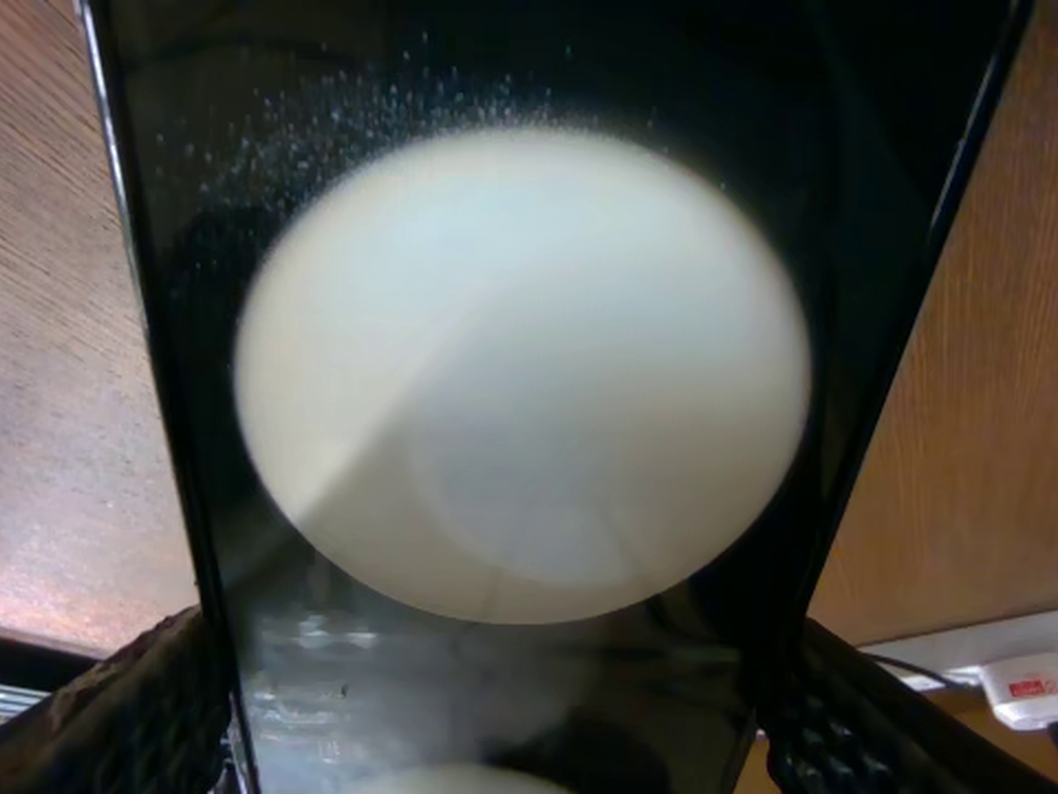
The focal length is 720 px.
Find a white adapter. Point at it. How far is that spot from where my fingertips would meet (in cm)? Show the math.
Where the fingertips would meet: at (503, 652), depth ≈ 9.5 cm
White adapter: at (1034, 691), depth ≈ 42.6 cm
Forward = object depth − fingertip depth = 42.6 − 9.5 = 33.1 cm
Right of the fingertips ≈ 31.6 cm
Down from the fingertips ≈ 14.2 cm
Total distance = √(forward² + right² + down²) = √(33.1² + 31.6² + 14.2²) = 47.9 cm
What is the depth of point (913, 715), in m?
0.067
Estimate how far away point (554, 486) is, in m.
0.074
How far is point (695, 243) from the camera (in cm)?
6.4
